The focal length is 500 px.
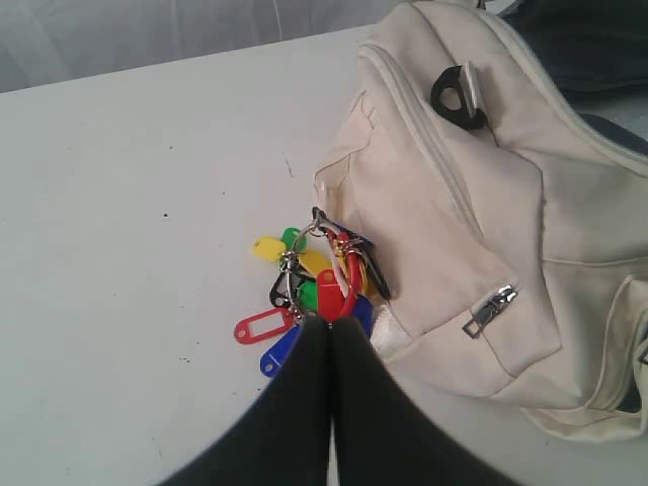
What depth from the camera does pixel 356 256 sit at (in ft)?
1.195

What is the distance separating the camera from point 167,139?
1.866 ft

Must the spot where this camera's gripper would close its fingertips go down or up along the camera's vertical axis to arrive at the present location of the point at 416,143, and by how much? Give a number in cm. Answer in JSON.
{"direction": "up", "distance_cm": 7.7}

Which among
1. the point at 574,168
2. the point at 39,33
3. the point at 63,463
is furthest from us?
the point at 39,33

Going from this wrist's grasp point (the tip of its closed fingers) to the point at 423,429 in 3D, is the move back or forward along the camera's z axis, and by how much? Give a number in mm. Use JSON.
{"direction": "back", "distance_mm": 47}

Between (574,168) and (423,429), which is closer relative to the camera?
(423,429)

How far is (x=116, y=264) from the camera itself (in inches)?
17.95

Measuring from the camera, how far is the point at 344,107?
23.20 inches

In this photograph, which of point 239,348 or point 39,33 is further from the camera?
point 39,33

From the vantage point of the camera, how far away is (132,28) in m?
0.705

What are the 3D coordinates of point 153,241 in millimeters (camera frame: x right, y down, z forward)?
(-160, 20, 472)

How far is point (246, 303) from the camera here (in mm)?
421

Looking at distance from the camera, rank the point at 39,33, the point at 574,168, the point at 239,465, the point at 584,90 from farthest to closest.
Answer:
1. the point at 39,33
2. the point at 584,90
3. the point at 574,168
4. the point at 239,465

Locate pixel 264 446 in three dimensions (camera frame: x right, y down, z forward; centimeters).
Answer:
(-0.8, 3.0, 6.8)

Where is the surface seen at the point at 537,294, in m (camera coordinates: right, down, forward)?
(0.112, 0.039, 0.262)

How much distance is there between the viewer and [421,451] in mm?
66

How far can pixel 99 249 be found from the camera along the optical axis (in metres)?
0.469

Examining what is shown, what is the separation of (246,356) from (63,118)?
0.401m

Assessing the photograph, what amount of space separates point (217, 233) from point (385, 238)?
17.2 cm

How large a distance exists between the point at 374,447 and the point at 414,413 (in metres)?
0.012

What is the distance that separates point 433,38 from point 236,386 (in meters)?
0.285

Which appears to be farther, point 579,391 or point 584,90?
point 584,90

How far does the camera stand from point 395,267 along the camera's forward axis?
0.372 m

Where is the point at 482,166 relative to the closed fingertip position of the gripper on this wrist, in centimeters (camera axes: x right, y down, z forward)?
(8.4, -6.1, 14.9)

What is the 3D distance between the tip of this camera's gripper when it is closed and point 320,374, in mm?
31

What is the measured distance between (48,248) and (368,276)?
30.9 cm

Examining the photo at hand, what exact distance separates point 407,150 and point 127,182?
341mm
